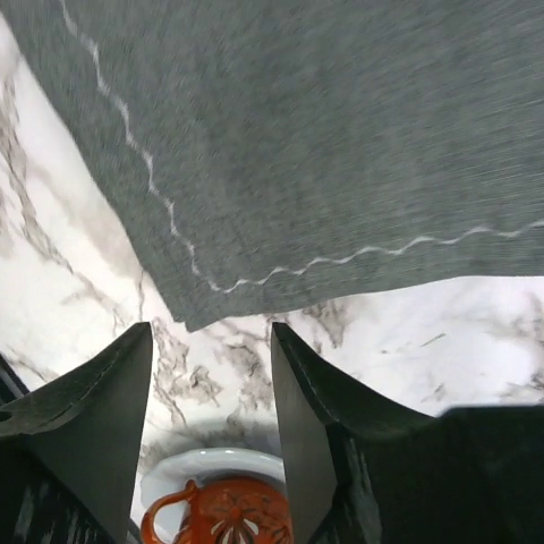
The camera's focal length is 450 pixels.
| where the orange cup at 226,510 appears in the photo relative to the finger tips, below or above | below |
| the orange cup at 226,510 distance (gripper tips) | 18.2 centimeters |
